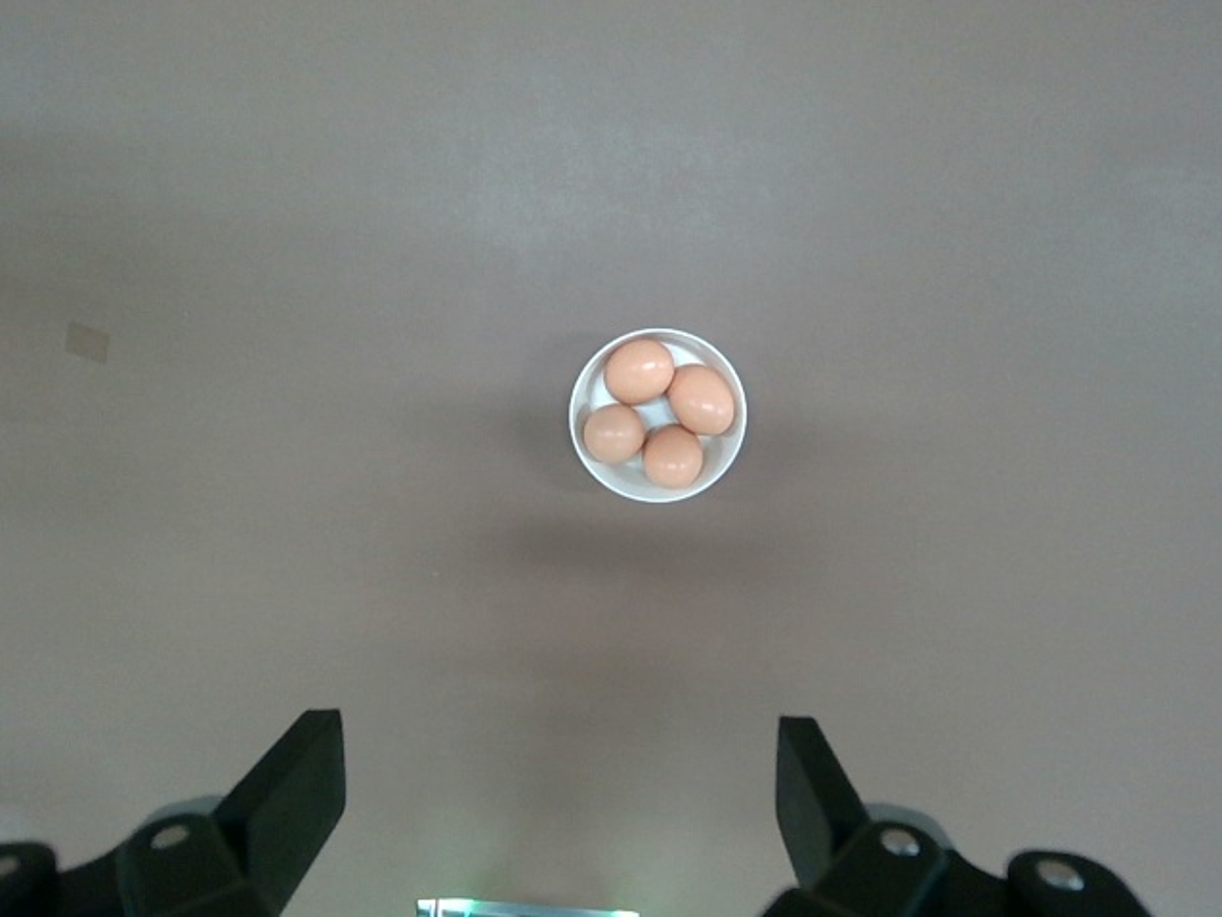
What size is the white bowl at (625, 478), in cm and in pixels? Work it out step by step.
Physical span ~ 12.0 cm
Opposite edges: (569, 415), (745, 415)
Span in pixels = 745 - 569 = 176 px
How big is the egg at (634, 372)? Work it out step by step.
Physical span ~ 4.7 cm
Opposite edges: (605, 382), (672, 360)
Span in pixels = sqrt((672 - 605)**2 + (382 - 360)**2) = 71 px
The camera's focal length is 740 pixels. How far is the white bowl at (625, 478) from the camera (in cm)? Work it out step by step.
Distance from the camera = focal length * physical span / span in pixels = 740 * 12.0 / 176 = 50.5 cm
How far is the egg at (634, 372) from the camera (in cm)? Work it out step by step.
Distance from the camera = focal length * physical span / span in pixels = 740 * 4.7 / 71 = 49.0 cm
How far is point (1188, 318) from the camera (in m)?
0.525
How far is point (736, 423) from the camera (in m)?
0.506
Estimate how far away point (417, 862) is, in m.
0.647
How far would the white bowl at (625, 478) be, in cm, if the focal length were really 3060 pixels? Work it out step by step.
Distance from the camera = focal length * physical span / span in pixels = 3060 * 12.0 / 176 = 208.6 cm
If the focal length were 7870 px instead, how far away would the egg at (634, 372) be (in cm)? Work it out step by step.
Distance from the camera = focal length * physical span / span in pixels = 7870 * 4.7 / 71 = 521.0 cm
